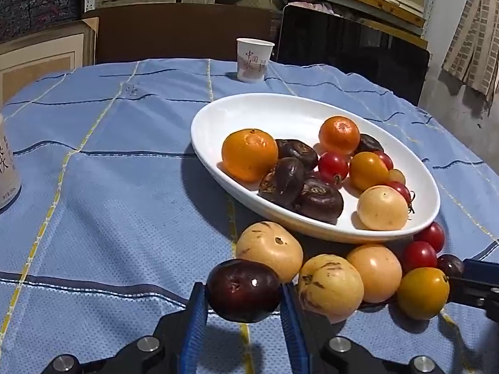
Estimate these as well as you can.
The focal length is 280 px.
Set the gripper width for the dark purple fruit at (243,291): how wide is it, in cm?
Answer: ~3.0 centimetres
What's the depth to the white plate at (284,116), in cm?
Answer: ~34.1 centimetres
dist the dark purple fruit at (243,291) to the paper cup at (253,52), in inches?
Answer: ~19.1 inches
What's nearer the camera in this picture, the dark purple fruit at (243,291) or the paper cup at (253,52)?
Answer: the dark purple fruit
